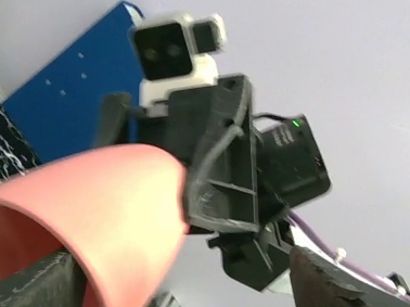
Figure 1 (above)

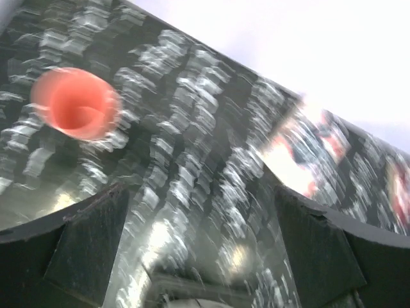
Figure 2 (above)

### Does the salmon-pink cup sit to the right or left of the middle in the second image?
left

